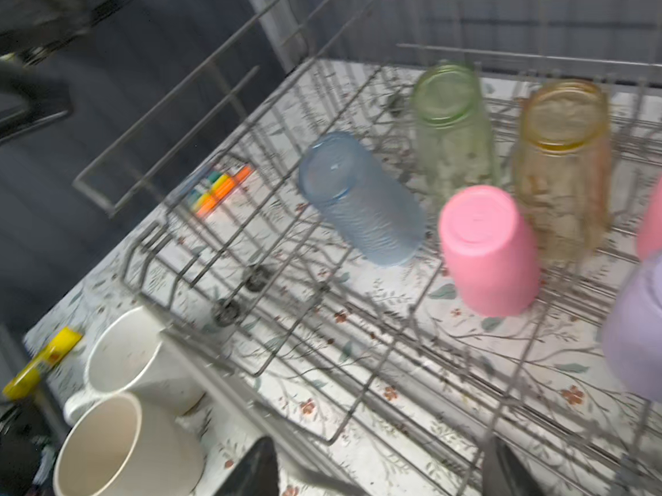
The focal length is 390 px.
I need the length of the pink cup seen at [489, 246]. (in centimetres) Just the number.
11.3

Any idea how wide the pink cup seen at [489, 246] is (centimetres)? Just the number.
6.7

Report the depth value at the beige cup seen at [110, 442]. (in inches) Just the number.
14.2

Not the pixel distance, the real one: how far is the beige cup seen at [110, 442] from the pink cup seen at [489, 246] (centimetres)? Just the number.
38.1

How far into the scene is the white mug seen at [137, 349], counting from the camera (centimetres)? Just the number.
44.0

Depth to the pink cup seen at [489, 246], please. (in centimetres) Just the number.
27.5

